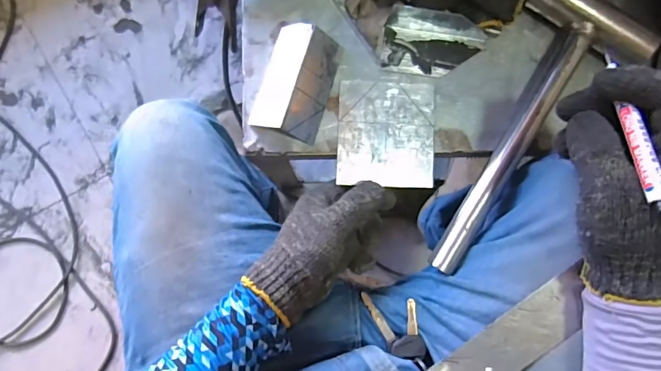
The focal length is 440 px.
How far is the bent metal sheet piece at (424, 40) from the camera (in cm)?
42.7
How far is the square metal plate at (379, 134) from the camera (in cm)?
42.2
